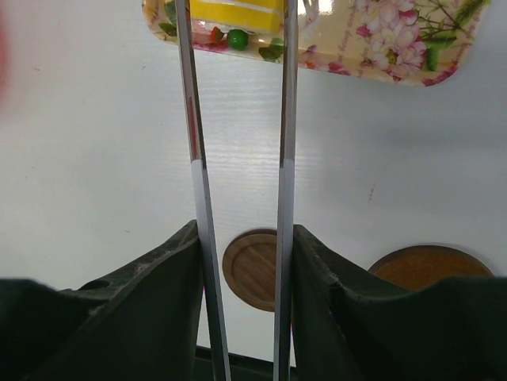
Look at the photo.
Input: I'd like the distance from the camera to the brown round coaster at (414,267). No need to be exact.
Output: 0.25 metres.
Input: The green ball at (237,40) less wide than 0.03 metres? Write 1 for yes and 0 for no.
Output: 1
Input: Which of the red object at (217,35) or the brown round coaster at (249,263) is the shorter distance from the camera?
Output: The red object.
